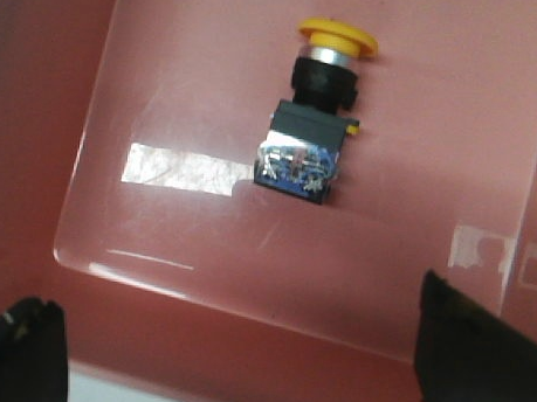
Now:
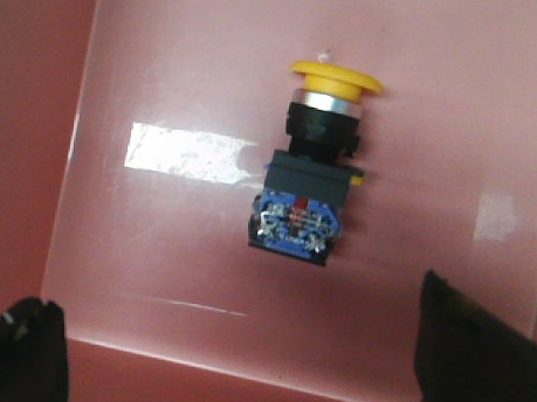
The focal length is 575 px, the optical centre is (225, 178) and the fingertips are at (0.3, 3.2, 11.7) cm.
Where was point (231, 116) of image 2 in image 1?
[241, 72]
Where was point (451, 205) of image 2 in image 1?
[435, 162]
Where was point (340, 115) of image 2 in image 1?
[342, 69]
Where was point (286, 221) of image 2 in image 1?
[288, 162]
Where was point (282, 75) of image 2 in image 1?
[290, 38]
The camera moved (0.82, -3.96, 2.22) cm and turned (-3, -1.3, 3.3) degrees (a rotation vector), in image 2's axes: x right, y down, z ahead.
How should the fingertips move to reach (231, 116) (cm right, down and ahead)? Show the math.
In image 1: (241, 72)
Lens distortion: small
Without the rotation = (241, 72) rotated by (3, 1.3, -3.3) degrees = (247, 39)
Parallax in y = 39 - 116 = -77 px
Pixels from centre = 39 - 178 = -139 px
Depth = (focal length * move down - pixels from centre * move ahead) / parallax = (575 * (-3.96) - (-139) * 2.22) / (-77) = (-2277 - (-308.58)) / (-77) = -1968.42 / (-77) = 25.6 cm
Right of the camera = (x - centre x) * depth / focal length = (231 - 225) * 25.6 / 575 = 0.3 cm
Down from the camera = (y - centre y) * depth / focal length = (116 - 178) * 25.6 / 575 = -2.8 cm
From the fingertips = (right, down, depth) - fingertips = (0.3, -2.8, 25.6) - (0.3, 3.2, 11.7) = (0.0, -6.0, 13.9) cm
Between the fingers? no
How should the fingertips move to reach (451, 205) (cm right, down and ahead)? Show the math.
In image 1: (435, 162)
Lens distortion: small
Without the rotation = (435, 162) rotated by (3, 1.3, -3.3) degrees = (448, 119)
Parallax in y = 119 - 205 = -86 px
Pixels from centre = 119 - 178 = -59 px
Depth = (focal length * move down - pixels from centre * move ahead) / parallax = (575 * (-3.96) - (-59) * 2.22) / (-86) = (-2277 - (-130.98)) / (-86) = -2146.02 / (-86) = 25.0 cm
Right of the camera = (x - centre x) * depth / focal length = (451 - 225) * 25.0 / 575 = 9.8 cm
Down from the camera = (y - centre y) * depth / focal length = (205 - 178) * 25.0 / 575 = 1.2 cm
From the fingertips = (right, down, depth) - fingertips = (9.8, 1.2, 25.0) - (0.3, 3.2, 11.7) = (9.5, -2.0, 13.3) cm
Between the fingers? no
